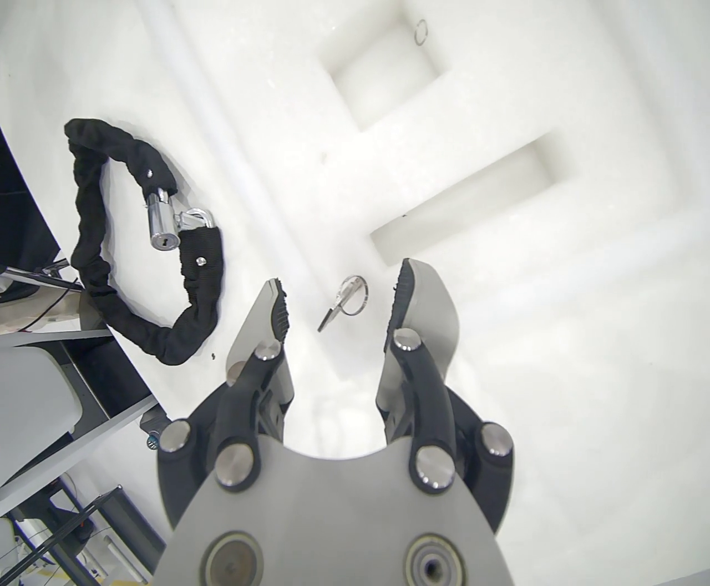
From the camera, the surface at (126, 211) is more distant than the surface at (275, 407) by 170 mm.
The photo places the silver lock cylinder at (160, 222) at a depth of 194 mm.
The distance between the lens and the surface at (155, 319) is 274 mm.
